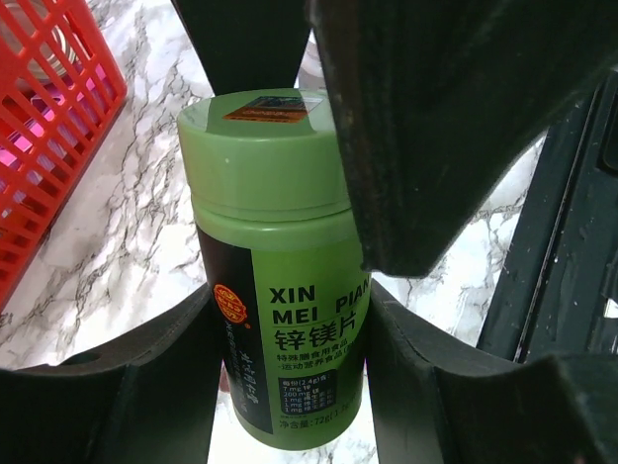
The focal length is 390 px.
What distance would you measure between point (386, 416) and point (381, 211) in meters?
0.06

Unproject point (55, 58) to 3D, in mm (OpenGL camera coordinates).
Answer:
(-181, 124, -278)

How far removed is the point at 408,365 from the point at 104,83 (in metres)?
0.36

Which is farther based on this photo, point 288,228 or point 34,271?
point 34,271

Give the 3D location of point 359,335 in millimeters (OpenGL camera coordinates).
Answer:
(15, -31, -115)

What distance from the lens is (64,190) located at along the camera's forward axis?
0.33m

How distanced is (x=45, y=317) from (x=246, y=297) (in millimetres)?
302

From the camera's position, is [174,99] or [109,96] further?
[174,99]

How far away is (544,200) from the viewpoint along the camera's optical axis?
33.7 cm

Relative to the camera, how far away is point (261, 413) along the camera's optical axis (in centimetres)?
12.0

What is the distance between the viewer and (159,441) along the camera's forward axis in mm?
81

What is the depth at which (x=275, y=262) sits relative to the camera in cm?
8.7

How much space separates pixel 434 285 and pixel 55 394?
298 mm

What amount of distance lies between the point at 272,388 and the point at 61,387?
7.0cm

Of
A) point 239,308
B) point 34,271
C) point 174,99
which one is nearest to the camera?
point 239,308

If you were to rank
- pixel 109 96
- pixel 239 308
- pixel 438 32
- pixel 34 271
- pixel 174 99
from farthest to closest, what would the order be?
pixel 174 99 > pixel 109 96 > pixel 34 271 > pixel 239 308 > pixel 438 32

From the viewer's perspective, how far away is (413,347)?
80mm

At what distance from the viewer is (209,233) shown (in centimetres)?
9.2

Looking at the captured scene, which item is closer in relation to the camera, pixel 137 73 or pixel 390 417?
pixel 390 417

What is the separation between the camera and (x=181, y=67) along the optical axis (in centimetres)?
38.6

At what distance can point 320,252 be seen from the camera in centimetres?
8.8

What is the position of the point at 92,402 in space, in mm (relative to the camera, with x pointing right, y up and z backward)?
(-32, -25, -57)

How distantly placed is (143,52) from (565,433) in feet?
1.49
